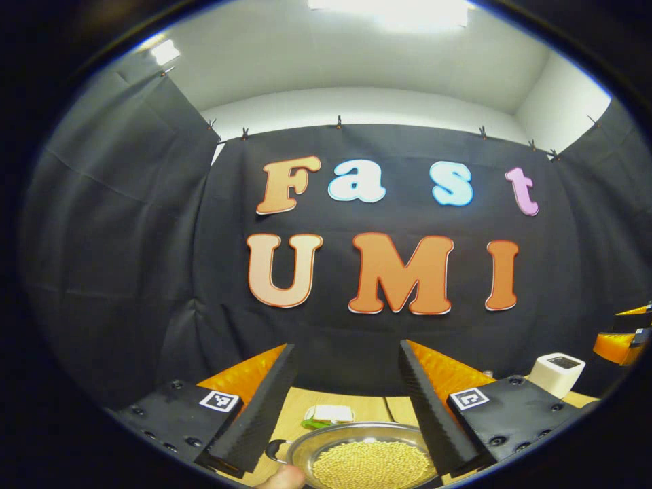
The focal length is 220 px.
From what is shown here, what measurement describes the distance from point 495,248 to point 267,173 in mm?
993

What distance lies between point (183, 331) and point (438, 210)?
43.46 inches

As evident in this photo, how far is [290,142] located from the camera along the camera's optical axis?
95.8 cm

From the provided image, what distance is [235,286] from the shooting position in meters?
0.834

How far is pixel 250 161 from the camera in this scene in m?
0.959

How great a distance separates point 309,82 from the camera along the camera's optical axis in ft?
6.377

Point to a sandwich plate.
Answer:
(328, 413)

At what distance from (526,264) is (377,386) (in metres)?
0.752

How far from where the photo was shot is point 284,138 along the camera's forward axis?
975 mm

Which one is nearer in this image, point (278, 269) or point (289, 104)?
point (278, 269)

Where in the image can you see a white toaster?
(557, 372)

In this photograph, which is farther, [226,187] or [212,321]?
[226,187]

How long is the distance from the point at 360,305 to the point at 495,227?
0.592 meters

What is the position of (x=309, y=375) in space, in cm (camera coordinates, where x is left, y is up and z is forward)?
(7.4, -57.6, 69.7)

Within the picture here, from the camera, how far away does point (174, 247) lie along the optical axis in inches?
28.64

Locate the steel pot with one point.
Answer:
(369,463)

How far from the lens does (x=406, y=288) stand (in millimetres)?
674

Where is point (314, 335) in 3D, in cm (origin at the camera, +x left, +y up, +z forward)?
(4.8, -37.6, 72.6)

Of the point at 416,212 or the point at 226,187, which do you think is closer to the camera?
the point at 416,212

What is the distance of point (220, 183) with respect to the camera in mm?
920
